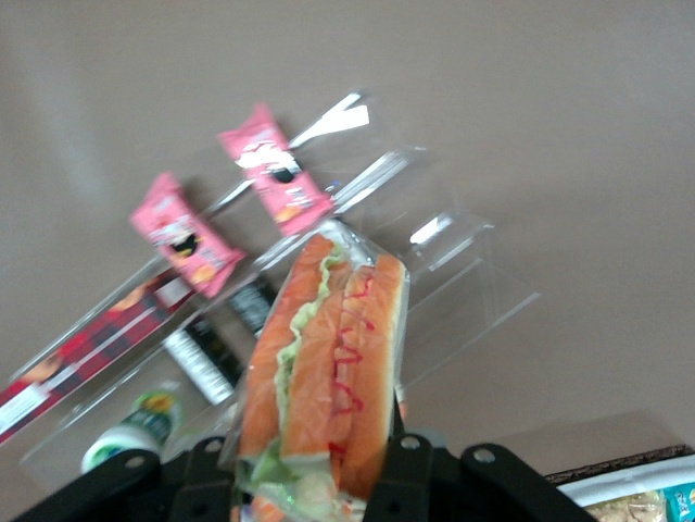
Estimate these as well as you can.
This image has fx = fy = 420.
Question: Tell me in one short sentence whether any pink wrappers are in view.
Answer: Yes, there are pink wrappers in view.

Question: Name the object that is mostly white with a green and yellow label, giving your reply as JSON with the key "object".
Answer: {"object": "small bottle"}

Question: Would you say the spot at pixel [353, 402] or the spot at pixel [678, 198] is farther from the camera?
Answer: The spot at pixel [678, 198].

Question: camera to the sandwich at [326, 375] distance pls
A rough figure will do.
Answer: 0.13 m.

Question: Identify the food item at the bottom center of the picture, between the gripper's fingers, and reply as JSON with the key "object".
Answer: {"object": "packaged sandwich in bread rolls"}

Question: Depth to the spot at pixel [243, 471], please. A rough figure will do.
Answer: 0.11 m.

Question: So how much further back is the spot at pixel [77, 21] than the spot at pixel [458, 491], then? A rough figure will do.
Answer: 0.34 m.

